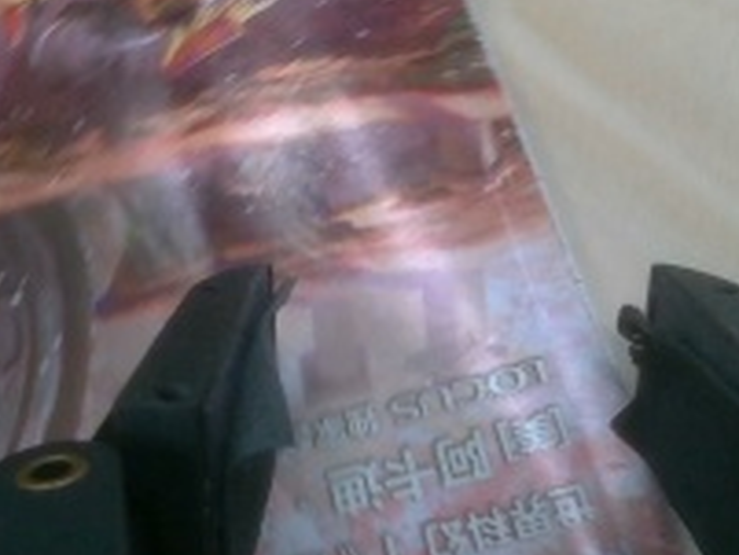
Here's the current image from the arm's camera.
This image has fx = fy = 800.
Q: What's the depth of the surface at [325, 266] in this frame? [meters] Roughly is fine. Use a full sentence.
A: The surface at [325, 266] has a depth from the camera of 0.12m.
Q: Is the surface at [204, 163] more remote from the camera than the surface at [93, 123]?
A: no
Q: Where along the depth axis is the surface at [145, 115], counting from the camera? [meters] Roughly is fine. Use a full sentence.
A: The depth of the surface at [145, 115] is 0.14m.
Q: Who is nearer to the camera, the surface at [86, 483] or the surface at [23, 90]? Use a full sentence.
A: Between the surface at [86, 483] and the surface at [23, 90], the lens is nearest to the surface at [86, 483].
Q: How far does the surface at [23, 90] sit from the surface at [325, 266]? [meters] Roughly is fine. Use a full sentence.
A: distance from the surface at [325, 266] to the surface at [23, 90] is roughly 0.07m
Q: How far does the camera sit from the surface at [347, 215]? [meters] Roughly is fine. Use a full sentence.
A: The surface at [347, 215] appears at a camera distance of 0.13m.
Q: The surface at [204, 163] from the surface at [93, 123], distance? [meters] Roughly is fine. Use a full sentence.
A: Between the surface at [204, 163] and the surface at [93, 123], the distance is 0.03m.
